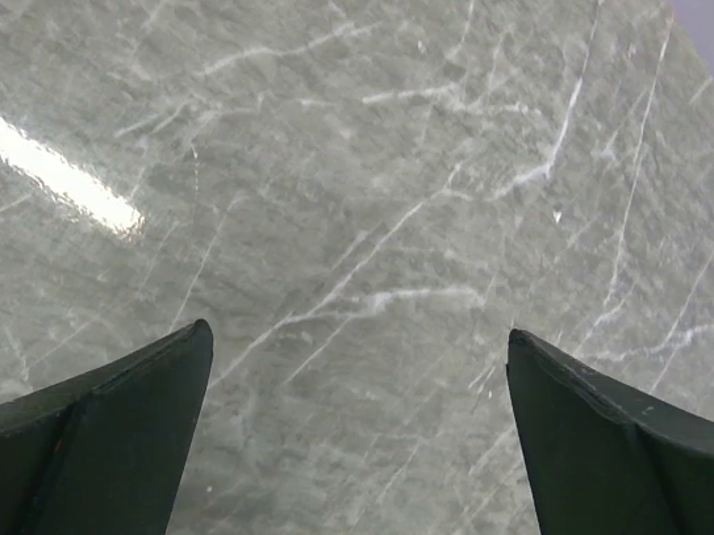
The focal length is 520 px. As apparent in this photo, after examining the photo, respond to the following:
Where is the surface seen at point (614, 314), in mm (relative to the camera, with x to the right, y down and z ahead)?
(235, 43, 457)

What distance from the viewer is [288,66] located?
31.0 centimetres

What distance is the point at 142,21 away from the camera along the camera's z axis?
0.892 feet

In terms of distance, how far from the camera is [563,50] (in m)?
0.432

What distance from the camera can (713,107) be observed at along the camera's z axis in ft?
1.820

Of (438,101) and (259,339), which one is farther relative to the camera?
(438,101)

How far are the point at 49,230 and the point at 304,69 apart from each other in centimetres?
16.7

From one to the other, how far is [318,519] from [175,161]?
0.739ft

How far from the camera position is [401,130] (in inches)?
13.72

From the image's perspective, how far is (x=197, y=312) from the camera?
0.280 m

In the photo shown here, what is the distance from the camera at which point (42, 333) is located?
0.806 ft

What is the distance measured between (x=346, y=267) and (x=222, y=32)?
152 millimetres

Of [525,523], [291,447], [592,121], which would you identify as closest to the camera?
[291,447]

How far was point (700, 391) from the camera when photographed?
528mm

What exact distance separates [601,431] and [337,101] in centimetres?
28.0

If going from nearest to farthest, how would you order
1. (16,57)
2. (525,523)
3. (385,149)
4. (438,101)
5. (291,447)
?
(16,57)
(291,447)
(385,149)
(438,101)
(525,523)

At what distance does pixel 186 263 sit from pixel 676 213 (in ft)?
1.586

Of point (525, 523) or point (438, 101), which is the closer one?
point (438, 101)

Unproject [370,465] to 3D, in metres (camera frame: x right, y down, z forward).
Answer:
(0.009, 0.128, 0.329)

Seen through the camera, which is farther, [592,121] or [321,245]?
[592,121]

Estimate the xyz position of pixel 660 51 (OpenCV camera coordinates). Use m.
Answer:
(0.306, -0.218, 0.506)

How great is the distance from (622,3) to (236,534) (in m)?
0.545

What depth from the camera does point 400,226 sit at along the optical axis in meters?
0.346
